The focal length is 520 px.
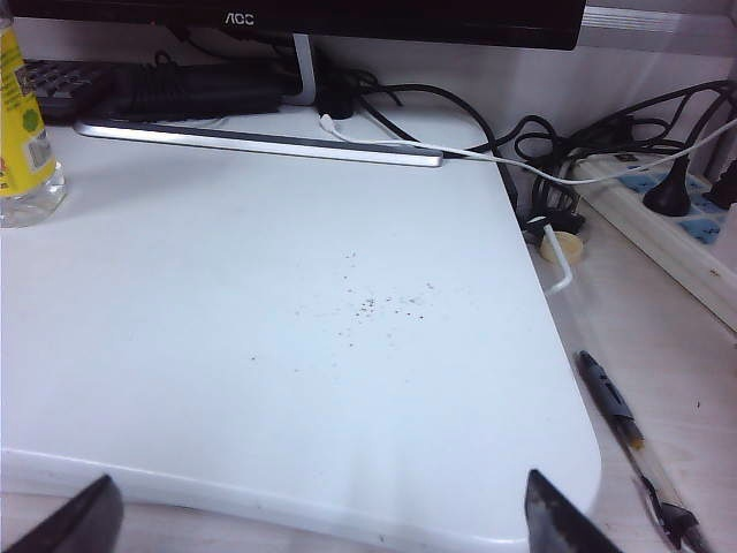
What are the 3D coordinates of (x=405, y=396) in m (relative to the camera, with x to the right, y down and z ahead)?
(0.013, 0.053, 0.227)

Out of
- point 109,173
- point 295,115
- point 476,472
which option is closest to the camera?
point 476,472

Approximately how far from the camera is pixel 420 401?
0.741 feet

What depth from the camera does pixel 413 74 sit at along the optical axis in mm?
543

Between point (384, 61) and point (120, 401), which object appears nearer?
point (120, 401)

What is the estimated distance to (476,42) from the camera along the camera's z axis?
1.391ft

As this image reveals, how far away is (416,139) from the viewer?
466 millimetres

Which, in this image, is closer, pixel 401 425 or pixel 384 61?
pixel 401 425

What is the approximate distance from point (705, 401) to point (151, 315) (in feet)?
1.03

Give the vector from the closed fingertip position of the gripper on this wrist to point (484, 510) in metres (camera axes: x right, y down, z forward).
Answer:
(0.048, 0.046, 0.090)

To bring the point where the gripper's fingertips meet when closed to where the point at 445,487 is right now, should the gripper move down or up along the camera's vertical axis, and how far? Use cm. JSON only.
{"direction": "down", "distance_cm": 4.1}

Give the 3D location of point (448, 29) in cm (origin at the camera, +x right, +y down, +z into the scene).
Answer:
(5.8, -19.5, 41.8)

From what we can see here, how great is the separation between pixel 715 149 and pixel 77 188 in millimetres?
590

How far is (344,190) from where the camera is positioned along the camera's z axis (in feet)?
1.27

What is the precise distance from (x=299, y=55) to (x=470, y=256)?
0.906ft

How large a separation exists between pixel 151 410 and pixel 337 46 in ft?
1.41

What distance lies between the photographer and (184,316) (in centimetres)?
26.3

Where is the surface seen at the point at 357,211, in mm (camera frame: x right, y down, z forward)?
(-12, -44, 362)

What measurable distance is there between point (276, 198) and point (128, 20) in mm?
216

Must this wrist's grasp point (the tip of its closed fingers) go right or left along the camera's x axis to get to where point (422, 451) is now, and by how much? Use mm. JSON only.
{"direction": "right", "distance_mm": 27}

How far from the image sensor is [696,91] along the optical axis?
0.51 metres

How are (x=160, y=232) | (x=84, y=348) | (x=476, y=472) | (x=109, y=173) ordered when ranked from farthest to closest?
(x=109, y=173), (x=160, y=232), (x=84, y=348), (x=476, y=472)

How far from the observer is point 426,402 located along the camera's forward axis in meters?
0.23

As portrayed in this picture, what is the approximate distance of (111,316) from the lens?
26.0cm

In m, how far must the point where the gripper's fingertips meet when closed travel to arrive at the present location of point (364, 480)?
0.10

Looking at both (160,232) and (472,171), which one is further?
(472,171)

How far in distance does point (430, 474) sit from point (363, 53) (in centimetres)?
45.2
